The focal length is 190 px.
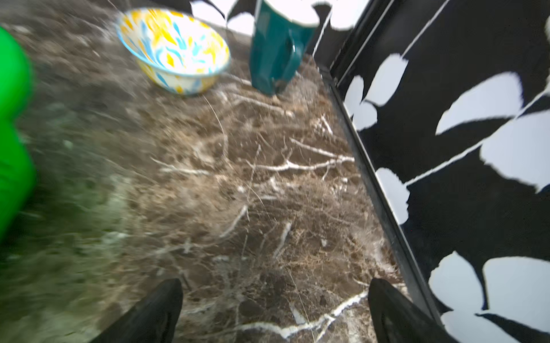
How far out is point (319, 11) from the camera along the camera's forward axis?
40.7 centimetres

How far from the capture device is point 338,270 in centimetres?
20.6

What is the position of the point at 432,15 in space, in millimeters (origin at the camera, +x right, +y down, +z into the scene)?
(261, -244, 313)

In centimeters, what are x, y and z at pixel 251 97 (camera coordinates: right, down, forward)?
(-3.4, -11.7, 30.9)

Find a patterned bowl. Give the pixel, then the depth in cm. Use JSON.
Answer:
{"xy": [175, 47], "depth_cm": 27.2}

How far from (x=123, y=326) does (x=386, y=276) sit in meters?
0.25

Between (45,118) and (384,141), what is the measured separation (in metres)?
0.48

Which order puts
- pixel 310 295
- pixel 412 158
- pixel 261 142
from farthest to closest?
1. pixel 412 158
2. pixel 261 142
3. pixel 310 295

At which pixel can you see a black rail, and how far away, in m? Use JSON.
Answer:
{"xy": [372, 177], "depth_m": 0.348}

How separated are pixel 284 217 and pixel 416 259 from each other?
9.84 inches

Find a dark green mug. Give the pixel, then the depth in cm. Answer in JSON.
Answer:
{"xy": [277, 44], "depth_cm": 25.3}

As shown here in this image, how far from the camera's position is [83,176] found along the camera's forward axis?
0.17m

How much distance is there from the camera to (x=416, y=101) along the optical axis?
0.33 m

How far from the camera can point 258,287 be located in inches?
6.78

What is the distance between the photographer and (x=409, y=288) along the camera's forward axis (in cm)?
24.1

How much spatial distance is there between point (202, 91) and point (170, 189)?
0.13 m

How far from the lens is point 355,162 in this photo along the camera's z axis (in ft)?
1.03

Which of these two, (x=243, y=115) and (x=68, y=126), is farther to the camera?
(x=243, y=115)

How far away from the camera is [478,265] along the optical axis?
9.62 inches

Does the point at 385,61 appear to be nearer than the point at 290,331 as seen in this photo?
No
